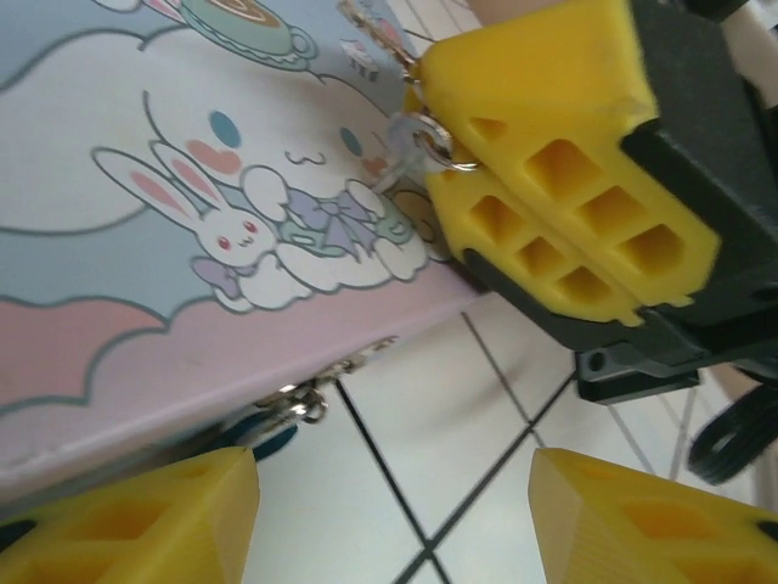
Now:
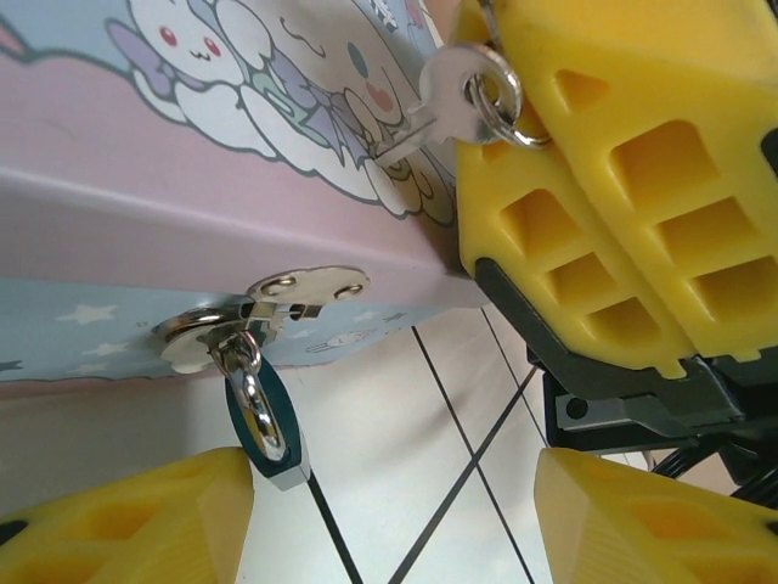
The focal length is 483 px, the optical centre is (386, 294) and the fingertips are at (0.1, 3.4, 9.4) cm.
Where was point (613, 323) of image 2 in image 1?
[575, 286]
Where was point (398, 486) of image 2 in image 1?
[447, 448]
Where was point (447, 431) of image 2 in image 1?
[500, 403]
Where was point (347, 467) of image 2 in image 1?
[403, 431]
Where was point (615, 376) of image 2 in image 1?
[592, 329]
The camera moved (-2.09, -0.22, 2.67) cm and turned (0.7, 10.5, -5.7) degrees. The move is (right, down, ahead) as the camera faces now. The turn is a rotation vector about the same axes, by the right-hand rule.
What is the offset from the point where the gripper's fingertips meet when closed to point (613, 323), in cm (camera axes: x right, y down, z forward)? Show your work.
Match in image 1: (575, 286)
Lens distortion: small
Corrected for the turn = (575, 286) rotated by (-0.7, -10.5, 5.7) degrees = (478, 306)
Disparity in x = 478 - 613 = -135 px
Pixels from centre = 478 - 386 = 92 px
Depth = (focal length · move right - pixels from centre · move ahead) / disparity = (483 · (-2.09) - 92 · 2.67) / (-135) = (-1009.47 - 245.64) / (-135) = -1255.11 / (-135) = 9.3 cm
Right of the camera = (x - centre x) · depth / focal length = (613 - 386) · 9.3 / 483 = 4.4 cm
Down from the camera = (y - centre y) · depth / focal length = (323 - 294) · 9.3 / 483 = 0.6 cm
Offset = (right, down, depth) - fingertips = (4.4, 0.6, 9.3) - (0.1, 3.4, 9.4) = (4.3, -2.8, -0.1) cm
Is that point where the fingertips would close? no
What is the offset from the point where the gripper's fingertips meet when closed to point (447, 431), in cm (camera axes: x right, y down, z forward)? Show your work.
Match in image 1: (500, 403)
Lens distortion: small
Corrected for the turn = (500, 403) rotated by (-0.7, -10.5, 5.7) degrees = (398, 413)
Disparity in x = 398 - 447 = -49 px
Pixels from centre = 398 - 386 = 12 px
Depth = (focal length · move right - pixels from centre · move ahead) / disparity = (483 · (-2.09) - 12 · 2.67) / (-49) = (-1009.47 - 32.04) / (-49) = -1041.51 / (-49) = 21.3 cm
Right of the camera = (x - centre x) · depth / focal length = (447 - 386) · 21.3 / 483 = 2.7 cm
Down from the camera = (y - centre y) · depth / focal length = (431 - 294) · 21.3 / 483 = 6.0 cm
Offset = (right, down, depth) - fingertips = (2.7, 6.0, 21.3) - (0.1, 3.4, 9.4) = (2.6, 2.6, 11.9) cm
Is that point where the fingertips would close? no
